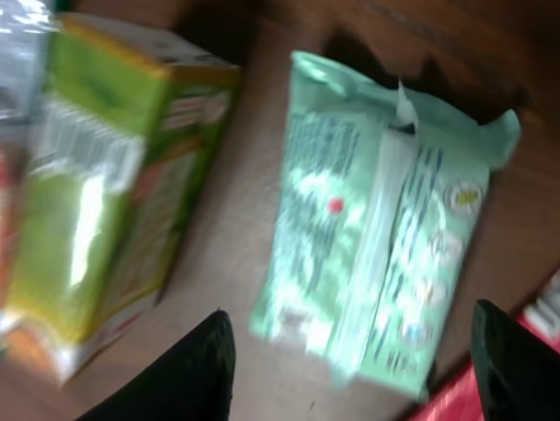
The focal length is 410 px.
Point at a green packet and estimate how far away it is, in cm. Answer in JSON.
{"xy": [391, 159], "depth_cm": 13.6}
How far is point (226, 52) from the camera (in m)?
0.167
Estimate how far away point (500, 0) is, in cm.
14.1
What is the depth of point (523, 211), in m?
0.156
